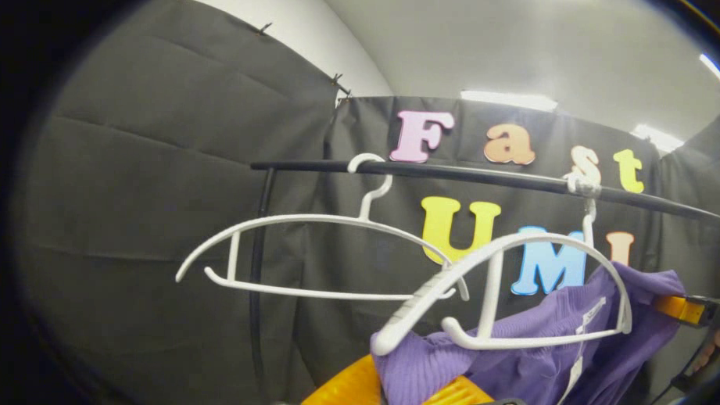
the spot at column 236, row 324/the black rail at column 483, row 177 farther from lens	the spot at column 236, row 324
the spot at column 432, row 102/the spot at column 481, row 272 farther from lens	the spot at column 432, row 102
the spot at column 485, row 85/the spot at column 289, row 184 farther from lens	the spot at column 485, row 85
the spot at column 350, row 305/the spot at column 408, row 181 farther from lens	the spot at column 408, row 181
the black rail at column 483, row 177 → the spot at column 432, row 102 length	110.4 centimeters
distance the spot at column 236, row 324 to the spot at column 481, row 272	92.4 centimeters
